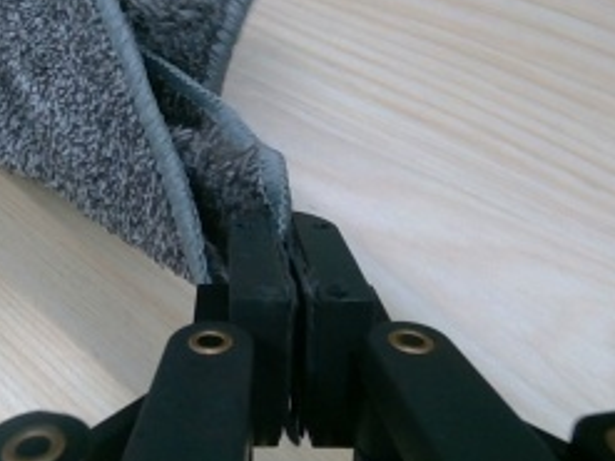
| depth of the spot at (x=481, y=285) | 16.9 cm |
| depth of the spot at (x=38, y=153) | 12.0 cm |
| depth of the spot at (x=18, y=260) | 16.9 cm |
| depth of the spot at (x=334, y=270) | 8.5 cm |
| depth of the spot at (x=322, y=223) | 10.4 cm |
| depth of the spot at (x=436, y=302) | 16.6 cm |
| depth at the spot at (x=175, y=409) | 5.7 cm |
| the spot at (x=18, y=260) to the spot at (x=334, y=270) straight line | 13.0 cm |
